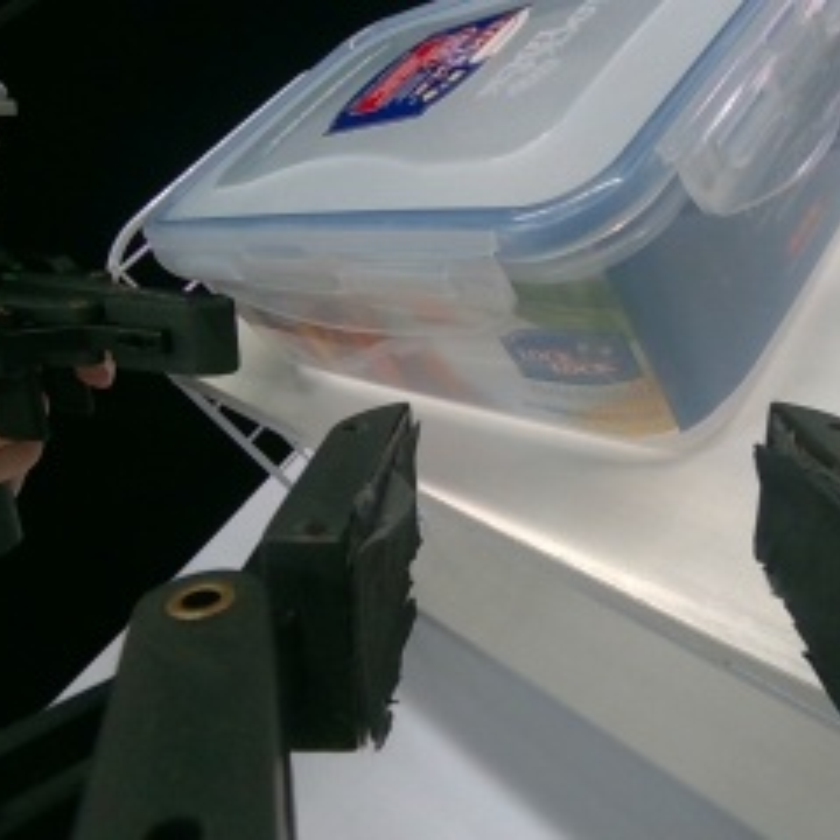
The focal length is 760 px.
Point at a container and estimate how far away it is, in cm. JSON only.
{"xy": [516, 215], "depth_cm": 13.0}
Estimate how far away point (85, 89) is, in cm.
100.9
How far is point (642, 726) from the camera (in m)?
0.327
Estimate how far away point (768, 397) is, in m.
0.170
